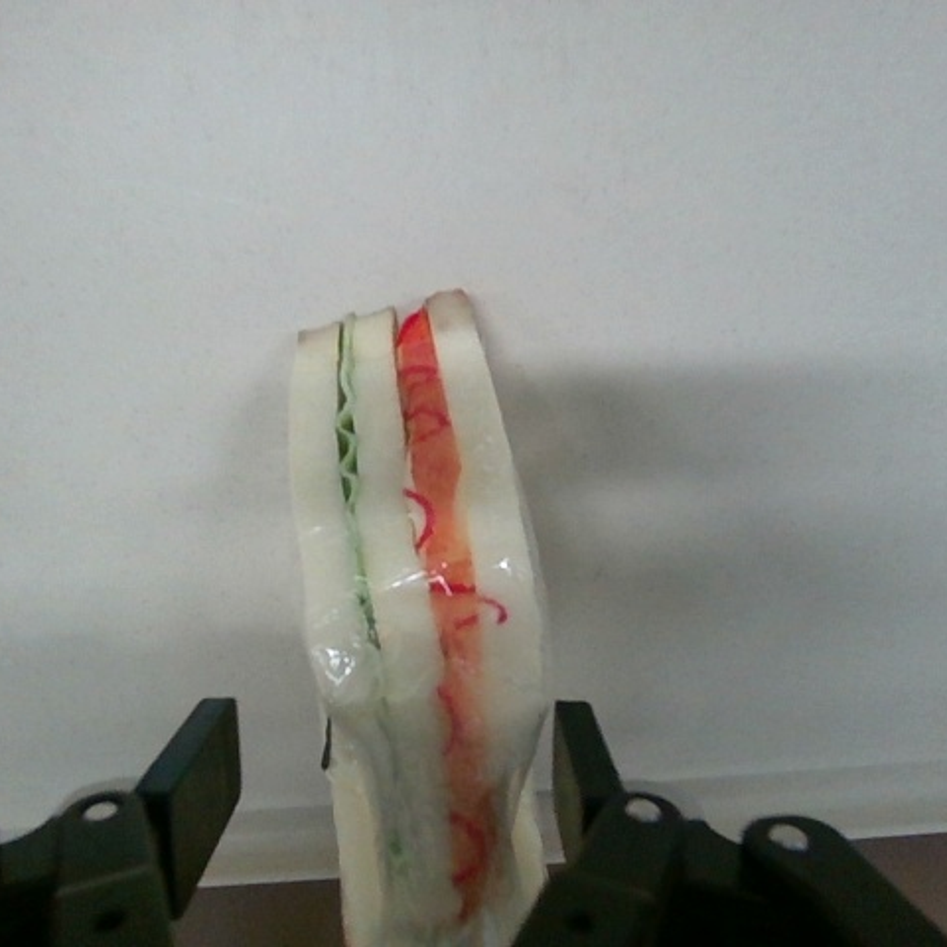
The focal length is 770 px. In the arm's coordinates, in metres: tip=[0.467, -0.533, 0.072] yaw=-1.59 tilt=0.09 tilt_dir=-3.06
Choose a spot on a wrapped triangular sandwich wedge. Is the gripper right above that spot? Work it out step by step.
Wrapped triangular sandwich wedge: at (413, 614)
Spot straight below the gripper: (400, 728)
Gap right in the image ≈ 0.004 m
Gap up in the image ≈ 0.030 m
Image right, in the arm's axes = (cos(yaw), sin(yaw)) = (cos(-1.59), sin(-1.59)) = (-0.019, -1.000)
Image up, in the arm's axes = (-sin(yaw), cos(yaw)) = (1.000, -0.019)
Move = gap right · image right + gap up · image up = 0.004 · (-0.019, -1.000) + 0.030 · (1.000, -0.019) = (0.030, -0.005) m
Goal = tip + move = (0.467, -0.533) + (0.030, -0.005) = (0.497, -0.538) m
Length of the move = √(0.030² + (-0.005)²) = 0.030 m
Lined up (within 0.02 m)? 0.030 ≥ 0.02, so no
